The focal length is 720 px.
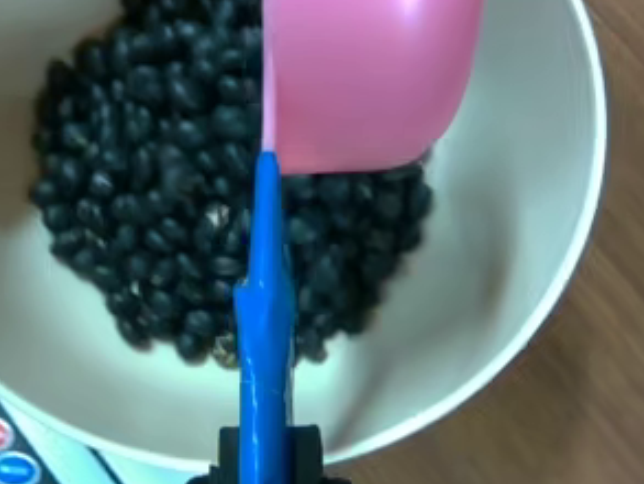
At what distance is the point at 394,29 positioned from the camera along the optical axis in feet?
0.380

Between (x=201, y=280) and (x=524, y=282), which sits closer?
(x=524, y=282)

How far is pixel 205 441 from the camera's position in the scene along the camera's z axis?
15.5 centimetres

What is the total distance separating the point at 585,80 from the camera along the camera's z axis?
6.72 inches

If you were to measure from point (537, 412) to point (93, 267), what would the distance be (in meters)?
0.160

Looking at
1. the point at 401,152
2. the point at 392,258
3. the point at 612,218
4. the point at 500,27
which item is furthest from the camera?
the point at 612,218

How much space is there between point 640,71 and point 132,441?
0.242 meters

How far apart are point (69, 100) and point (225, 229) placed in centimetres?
6.4

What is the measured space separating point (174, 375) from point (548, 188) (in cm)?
11.1

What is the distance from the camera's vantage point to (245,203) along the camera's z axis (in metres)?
0.198

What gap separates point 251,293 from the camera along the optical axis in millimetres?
96

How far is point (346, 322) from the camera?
8.12 inches

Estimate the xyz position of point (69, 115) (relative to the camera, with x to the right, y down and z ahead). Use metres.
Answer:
(-0.075, -0.038, 0.208)

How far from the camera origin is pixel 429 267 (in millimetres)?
212

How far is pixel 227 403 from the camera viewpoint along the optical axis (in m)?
0.188

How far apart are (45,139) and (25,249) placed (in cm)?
3.4

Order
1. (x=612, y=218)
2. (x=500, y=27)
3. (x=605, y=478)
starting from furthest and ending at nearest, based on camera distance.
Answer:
(x=612, y=218)
(x=605, y=478)
(x=500, y=27)

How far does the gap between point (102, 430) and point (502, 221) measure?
115 millimetres

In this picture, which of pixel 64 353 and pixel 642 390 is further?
pixel 642 390

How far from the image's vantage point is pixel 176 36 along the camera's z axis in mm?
205

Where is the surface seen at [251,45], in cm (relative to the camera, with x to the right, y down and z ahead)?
(-2.1, -5.7, 20.6)

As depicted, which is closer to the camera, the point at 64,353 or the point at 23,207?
the point at 64,353

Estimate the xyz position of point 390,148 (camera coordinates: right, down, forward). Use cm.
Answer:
(1.2, -1.7, 13.3)
